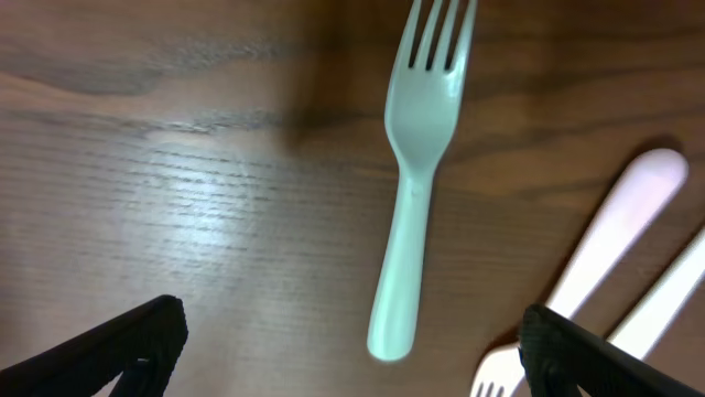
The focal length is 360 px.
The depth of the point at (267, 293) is 164 mm.
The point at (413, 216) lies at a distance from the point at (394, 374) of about 99 mm.
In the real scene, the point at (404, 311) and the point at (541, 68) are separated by 113 mm, point to point.
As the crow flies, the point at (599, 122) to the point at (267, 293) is 153 mm.
